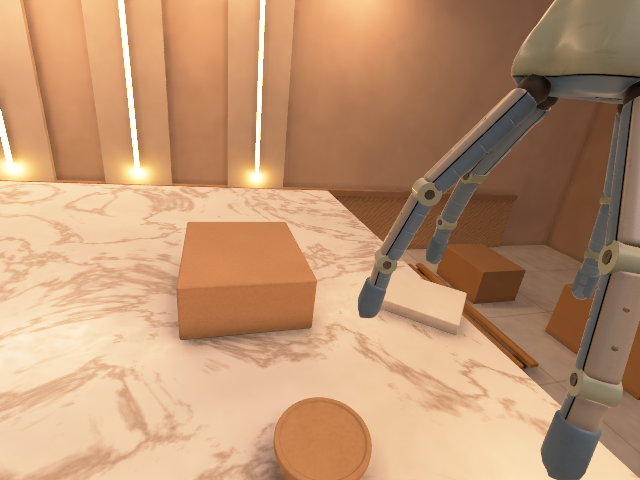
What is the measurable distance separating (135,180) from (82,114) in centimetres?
52.1

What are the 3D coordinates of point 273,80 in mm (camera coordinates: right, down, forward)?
(-339, -1164, 2523)

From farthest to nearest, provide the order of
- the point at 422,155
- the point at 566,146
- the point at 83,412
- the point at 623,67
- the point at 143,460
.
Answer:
the point at 566,146, the point at 422,155, the point at 83,412, the point at 143,460, the point at 623,67

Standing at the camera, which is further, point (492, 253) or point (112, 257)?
point (492, 253)

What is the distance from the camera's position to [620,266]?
0.122 m

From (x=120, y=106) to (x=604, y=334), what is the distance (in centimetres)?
279.5

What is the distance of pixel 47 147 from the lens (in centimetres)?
230.5

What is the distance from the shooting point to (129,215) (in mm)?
1019

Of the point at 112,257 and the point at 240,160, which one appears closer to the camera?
the point at 112,257

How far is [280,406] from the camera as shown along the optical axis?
45.7 cm

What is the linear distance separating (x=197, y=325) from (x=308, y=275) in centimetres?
19.4

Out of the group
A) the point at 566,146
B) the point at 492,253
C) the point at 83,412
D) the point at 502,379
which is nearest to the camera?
the point at 83,412

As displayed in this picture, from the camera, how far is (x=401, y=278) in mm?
776

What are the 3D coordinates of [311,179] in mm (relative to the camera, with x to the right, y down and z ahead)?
(-73, -519, 2962)

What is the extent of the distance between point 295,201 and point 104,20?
6.230ft

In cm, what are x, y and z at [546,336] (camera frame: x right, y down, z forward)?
(153.6, 65.4, 234.4)

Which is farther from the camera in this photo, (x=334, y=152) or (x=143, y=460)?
(x=334, y=152)

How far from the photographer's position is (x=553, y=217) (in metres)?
3.943

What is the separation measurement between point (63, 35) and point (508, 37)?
3327 millimetres

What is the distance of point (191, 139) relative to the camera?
2.579 meters

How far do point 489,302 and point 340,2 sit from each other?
2.493m

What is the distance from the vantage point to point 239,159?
8.787 feet

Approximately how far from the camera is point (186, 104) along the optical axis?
247.9cm
